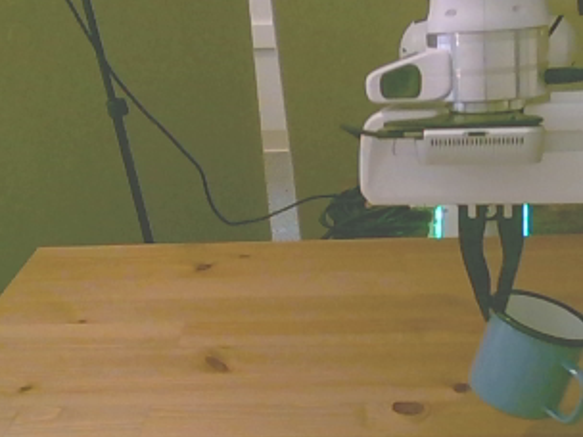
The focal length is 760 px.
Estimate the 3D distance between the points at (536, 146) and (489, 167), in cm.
3.6
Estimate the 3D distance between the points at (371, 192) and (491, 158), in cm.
9.7
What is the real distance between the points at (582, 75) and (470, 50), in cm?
8.6
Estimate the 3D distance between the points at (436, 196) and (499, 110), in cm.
8.2
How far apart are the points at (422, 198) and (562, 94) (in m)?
0.126
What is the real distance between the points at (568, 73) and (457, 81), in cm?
8.2
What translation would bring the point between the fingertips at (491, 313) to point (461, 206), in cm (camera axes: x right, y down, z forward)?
-3.0, -8.4, -3.7
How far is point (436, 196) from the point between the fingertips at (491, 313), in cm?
11.1
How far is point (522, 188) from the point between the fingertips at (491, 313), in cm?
11.3
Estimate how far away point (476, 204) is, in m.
0.580
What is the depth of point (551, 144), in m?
0.546
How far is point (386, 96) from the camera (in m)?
0.546
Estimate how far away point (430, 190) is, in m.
0.578
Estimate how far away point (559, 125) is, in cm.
53.7
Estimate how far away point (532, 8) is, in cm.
50.8
